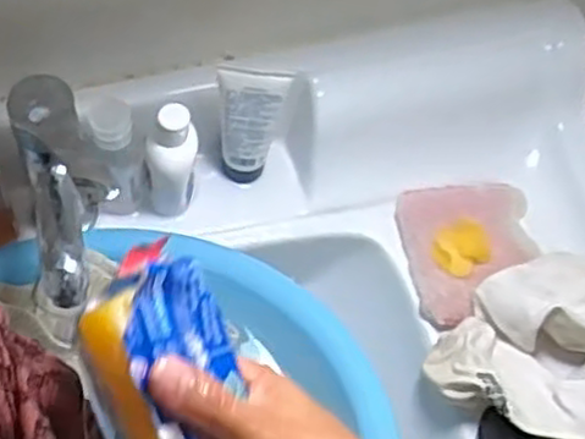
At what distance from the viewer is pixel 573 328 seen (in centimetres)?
62.4

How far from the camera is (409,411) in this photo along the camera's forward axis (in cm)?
67.2

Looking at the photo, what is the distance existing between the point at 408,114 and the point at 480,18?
0.087 metres

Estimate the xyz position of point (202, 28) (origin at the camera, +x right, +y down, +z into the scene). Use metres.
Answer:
(-0.068, -0.142, 0.639)

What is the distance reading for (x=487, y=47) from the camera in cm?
70.0

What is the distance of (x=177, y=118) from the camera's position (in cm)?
58.7

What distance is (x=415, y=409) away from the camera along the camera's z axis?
0.667m

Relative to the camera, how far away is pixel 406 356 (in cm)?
67.5

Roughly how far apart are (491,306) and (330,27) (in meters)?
0.239

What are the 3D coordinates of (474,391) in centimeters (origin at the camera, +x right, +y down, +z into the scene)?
(11.8, 11.6, 60.3)

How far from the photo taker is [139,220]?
26.82 inches

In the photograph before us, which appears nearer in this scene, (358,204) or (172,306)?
(172,306)

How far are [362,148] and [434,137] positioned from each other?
5.7 centimetres

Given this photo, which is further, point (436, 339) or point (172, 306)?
point (436, 339)

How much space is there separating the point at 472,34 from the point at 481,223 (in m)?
0.144

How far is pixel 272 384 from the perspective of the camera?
0.388m

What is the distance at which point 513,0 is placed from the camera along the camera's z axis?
2.318ft

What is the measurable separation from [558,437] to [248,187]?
11.25 inches

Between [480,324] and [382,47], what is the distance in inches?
8.72

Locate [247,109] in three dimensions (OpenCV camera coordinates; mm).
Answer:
(-33, -78, 611)
